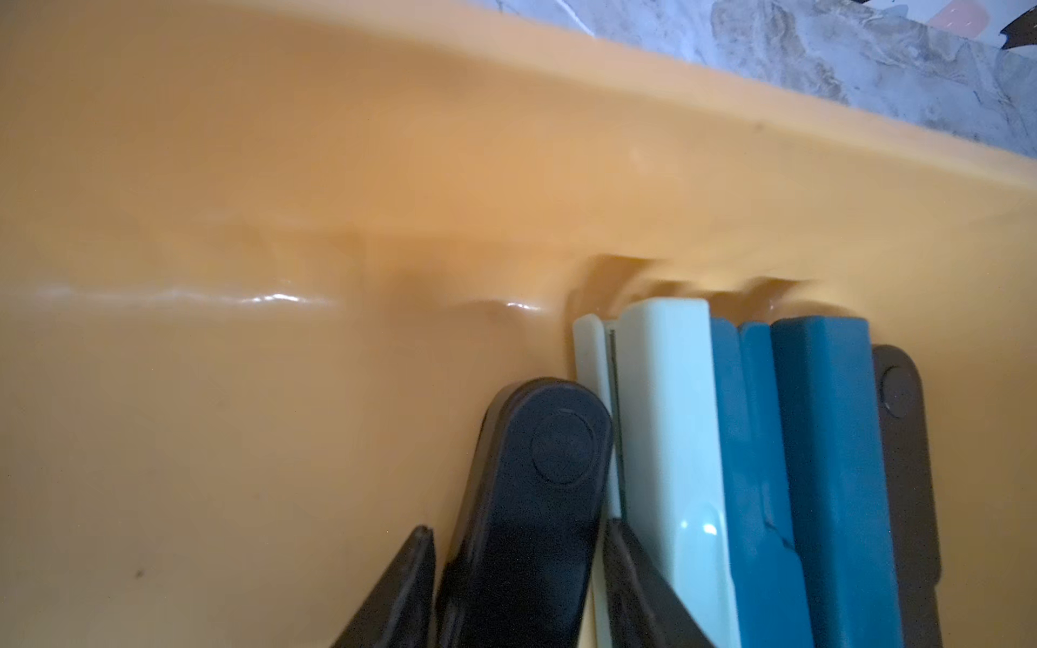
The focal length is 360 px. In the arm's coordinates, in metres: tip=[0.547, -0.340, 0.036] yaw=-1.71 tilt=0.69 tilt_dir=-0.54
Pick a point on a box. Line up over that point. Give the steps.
Box: pixel (269, 297)
Where the gripper would land: (512, 542)
Error right in the picture ≈ -0.063 m
Error up in the picture ≈ 0.059 m
Picture right, in the arm's axes = (cos(yaw), sin(yaw)) = (cos(-1.71), sin(-1.71)) = (-0.139, -0.990)
Picture up, in the arm's axes = (-sin(yaw), cos(yaw)) = (0.990, -0.139)
Move = error right × picture right + error up × picture up = -0.063 × (-0.139, -0.990) + 0.059 × (0.990, -0.139) = (0.067, 0.054) m
Target = tip + move = (0.547, -0.340) + (0.067, 0.054) = (0.614, -0.286) m
Distance to move = √(0.067² + 0.054²) = 0.086 m
Lined up to begin with (within 0.02 m)? 0.086 ≥ 0.02, so no
